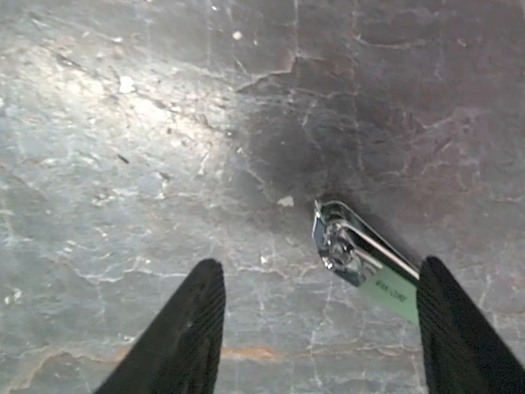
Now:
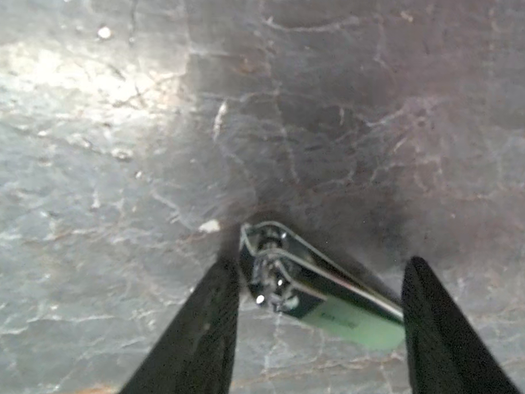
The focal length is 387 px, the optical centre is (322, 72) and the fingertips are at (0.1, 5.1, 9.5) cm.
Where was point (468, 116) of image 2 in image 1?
[504, 127]
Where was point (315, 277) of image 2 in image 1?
[373, 249]
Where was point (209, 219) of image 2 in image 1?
[287, 195]
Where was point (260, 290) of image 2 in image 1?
[324, 258]
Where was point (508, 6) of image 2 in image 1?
out of view
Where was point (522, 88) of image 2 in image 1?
out of view
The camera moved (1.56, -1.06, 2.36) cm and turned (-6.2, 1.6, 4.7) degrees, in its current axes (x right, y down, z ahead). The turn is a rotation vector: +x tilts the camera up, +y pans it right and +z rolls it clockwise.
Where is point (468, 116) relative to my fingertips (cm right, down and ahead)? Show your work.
Match in image 1: (504, 127)
Lens distortion: small
Corrected for the turn = (504, 127) rotated by (6.2, -1.6, -4.7) degrees = (492, 70)
Parallax in y = 70 - 116 = -46 px
Pixels from centre = 70 - 72 = -2 px
Depth = (focal length * move down - pixels from centre * move ahead) / parallax = (387 * (-1.06) - (-2) * 2.36) / (-46) = (-410.22 - (-4.72)) / (-46) = -405.5 / (-46) = 8.8 cm
Right of the camera = (x - centre x) * depth / focal length = (468 - 322) * 8.8 / 387 = 3.3 cm
Down from the camera = (y - centre y) * depth / focal length = (116 - 72) * 8.8 / 387 = 1.0 cm
Offset = (right, down, depth) - fingertips = (3.3, 1.0, 8.8) - (0.1, 5.1, 9.5) = (3.2, -4.1, -0.7) cm
Between the fingers? no
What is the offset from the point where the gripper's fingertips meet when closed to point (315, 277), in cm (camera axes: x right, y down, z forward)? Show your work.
Match in image 1: (373, 249)
Lens distortion: small
Corrected for the turn = (373, 249) rotated by (6.2, -1.6, -4.7) degrees = (372, 196)
Parallax in y = 196 - 277 = -81 px
Pixels from centre = 196 - 72 = 124 px
Depth = (focal length * move down - pixels from centre * move ahead) / parallax = (387 * (-1.06) - 124 * 2.36) / (-81) = (-410.22 - 292.64) / (-81) = -702.86 / (-81) = 8.7 cm
Right of the camera ~ -0.2 cm
Down from the camera ~ 4.3 cm
Offset = (right, down, depth) - fingertips = (-0.2, 4.3, 8.7) - (0.1, 5.1, 9.5) = (-0.3, -0.8, -0.8) cm
Between the fingers? maybe
